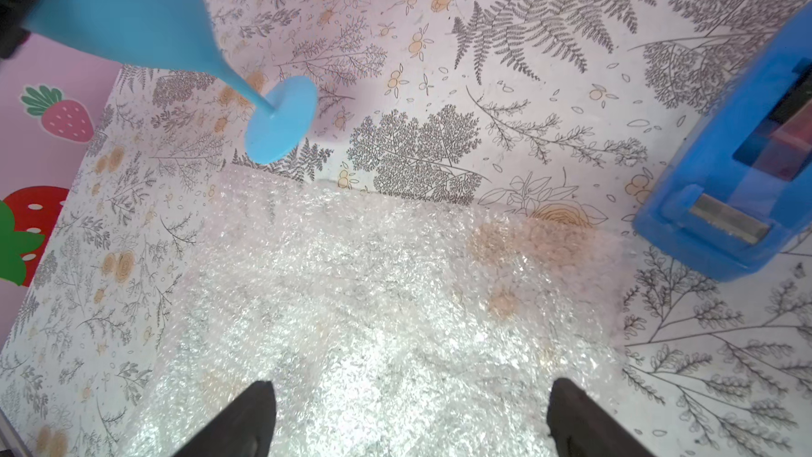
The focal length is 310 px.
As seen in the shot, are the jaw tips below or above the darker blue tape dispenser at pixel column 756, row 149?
The jaw tips appear below the darker blue tape dispenser at pixel column 756, row 149 in the shot.

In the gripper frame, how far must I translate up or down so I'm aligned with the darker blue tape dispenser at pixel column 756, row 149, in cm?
A correction of 5.5 centimetres up.

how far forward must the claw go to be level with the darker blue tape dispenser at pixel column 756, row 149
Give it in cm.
Something like 8.1 centimetres.

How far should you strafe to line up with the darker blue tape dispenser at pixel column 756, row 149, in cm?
About 16.1 centimetres right.

